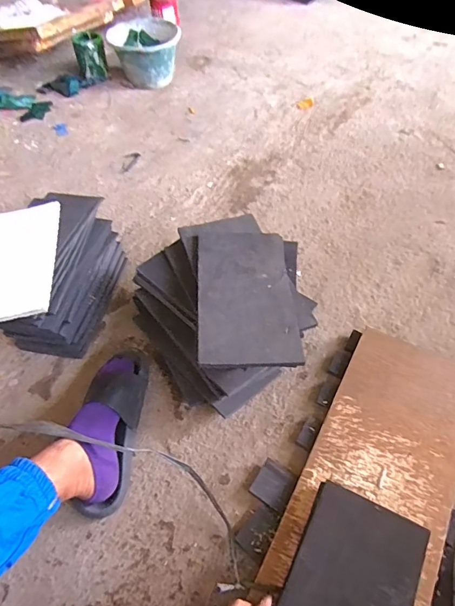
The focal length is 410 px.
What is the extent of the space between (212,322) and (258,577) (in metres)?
0.376

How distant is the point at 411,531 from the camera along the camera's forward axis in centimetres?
58.1

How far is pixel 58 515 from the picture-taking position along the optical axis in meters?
0.645

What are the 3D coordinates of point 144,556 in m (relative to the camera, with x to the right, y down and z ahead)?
(-0.128, 0.389, 0.626)

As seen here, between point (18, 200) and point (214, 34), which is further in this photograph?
point (214, 34)

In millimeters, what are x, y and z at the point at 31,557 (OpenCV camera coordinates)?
(-298, 387, 620)

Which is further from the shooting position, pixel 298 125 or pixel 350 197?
pixel 298 125

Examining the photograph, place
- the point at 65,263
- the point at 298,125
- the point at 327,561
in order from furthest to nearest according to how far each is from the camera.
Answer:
the point at 298,125 → the point at 65,263 → the point at 327,561

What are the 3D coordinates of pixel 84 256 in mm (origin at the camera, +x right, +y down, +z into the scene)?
(-280, -92, 799)

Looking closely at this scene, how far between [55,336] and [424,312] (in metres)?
0.740

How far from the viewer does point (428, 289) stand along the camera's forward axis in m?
0.896

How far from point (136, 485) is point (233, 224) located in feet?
1.665

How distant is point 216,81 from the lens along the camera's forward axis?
1448mm

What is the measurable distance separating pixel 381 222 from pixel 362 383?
1.488 ft

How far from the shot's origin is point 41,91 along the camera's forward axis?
1.412m

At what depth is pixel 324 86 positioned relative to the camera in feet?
4.596

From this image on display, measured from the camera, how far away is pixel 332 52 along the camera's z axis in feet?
5.012

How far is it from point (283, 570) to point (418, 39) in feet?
5.874

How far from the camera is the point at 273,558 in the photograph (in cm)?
59.9

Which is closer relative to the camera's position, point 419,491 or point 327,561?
point 327,561

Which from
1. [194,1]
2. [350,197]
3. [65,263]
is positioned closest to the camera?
[65,263]

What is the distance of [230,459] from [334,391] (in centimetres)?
23.2

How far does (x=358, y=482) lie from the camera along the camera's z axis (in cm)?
65.6
